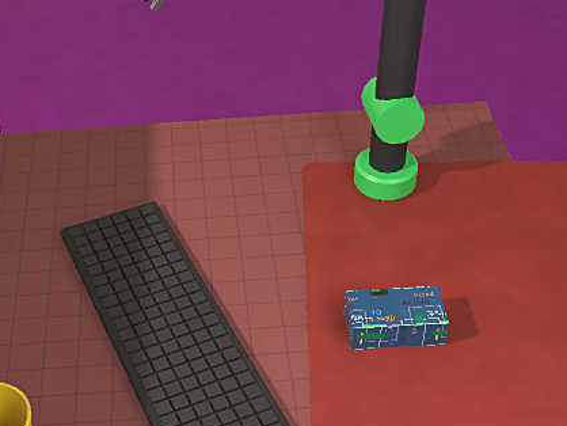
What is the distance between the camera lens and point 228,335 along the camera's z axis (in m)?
1.130

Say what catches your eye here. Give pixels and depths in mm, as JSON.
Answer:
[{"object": "keyboard", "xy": [181, 354], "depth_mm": 1103}, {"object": "box", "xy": [395, 318], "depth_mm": 1120}]

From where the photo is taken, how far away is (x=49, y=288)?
1200 mm

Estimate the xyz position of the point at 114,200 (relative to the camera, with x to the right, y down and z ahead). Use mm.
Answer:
(-223, -17, 1324)

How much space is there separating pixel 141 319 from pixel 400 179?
38.6 centimetres

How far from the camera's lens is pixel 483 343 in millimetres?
1143

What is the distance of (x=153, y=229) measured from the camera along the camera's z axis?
125.6cm

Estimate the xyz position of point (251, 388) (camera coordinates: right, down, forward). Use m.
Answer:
(-0.034, 0.187, 1.070)

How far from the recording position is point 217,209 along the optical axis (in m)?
1.312

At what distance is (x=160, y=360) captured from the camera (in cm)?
109.7

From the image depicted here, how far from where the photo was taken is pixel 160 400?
3.471 feet

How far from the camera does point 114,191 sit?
1336mm

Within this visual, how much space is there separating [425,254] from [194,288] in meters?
0.287
